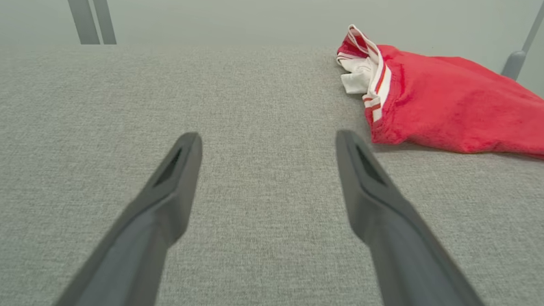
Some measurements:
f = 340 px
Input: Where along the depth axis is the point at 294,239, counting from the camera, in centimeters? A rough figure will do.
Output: 21 centimeters.
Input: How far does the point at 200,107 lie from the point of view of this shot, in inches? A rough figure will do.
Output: 12 inches.
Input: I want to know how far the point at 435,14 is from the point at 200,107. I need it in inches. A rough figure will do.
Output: 26 inches.
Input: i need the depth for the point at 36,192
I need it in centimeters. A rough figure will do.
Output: 22 centimeters.
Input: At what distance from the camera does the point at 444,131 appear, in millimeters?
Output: 279 millimeters.
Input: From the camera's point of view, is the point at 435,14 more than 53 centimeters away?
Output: Yes.
